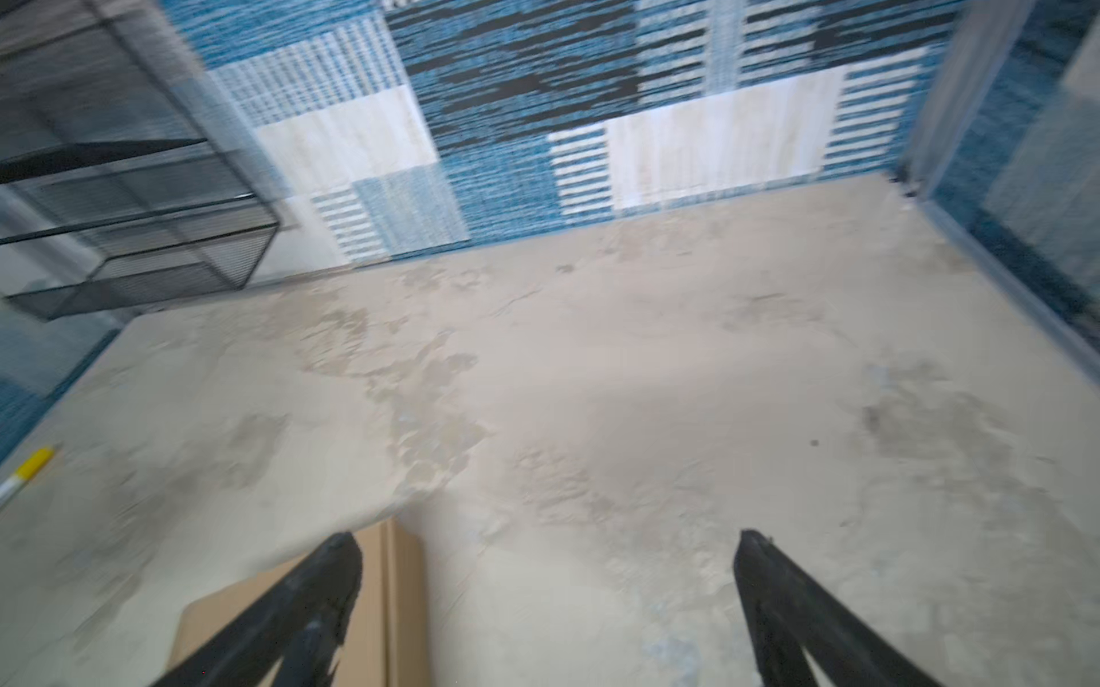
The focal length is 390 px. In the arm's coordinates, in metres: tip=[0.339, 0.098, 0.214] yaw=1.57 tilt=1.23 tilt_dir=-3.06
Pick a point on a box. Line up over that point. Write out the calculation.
Box: at (384, 654)
Going straight down, the gripper lands at: (619, 663)
Offset right in the picture ≈ -0.131 m
Offset up in the picture ≈ 0.001 m
Picture right, in the arm's axes = (cos(yaw), sin(yaw)) = (cos(1.57), sin(1.57)) = (0.001, 1.000)
Picture up, in the arm's axes = (-sin(yaw), cos(yaw)) = (-1.000, 0.001)
Move = offset right × picture right + offset up × picture up = -0.131 × (0.001, 1.000) + 0.001 × (-1.000, 0.001) = (-0.001, -0.131) m
Goal = tip + move = (0.339, 0.098) + (-0.001, -0.131) = (0.338, -0.033) m
Distance to move = √((-0.001)² + (-0.131)²) = 0.131 m
Lined up to begin with (within 0.02 m)? 0.131 ≥ 0.02, so no
